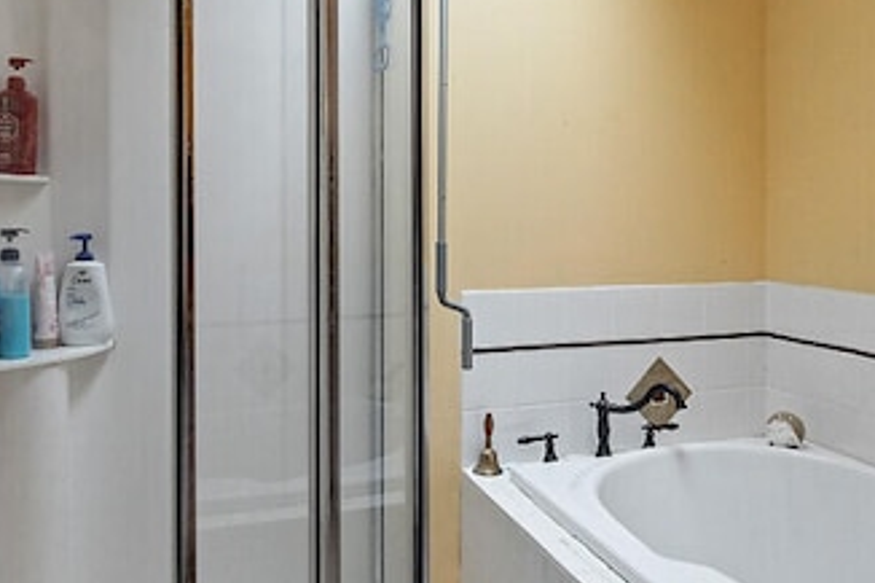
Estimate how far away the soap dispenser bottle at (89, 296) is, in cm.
139.1
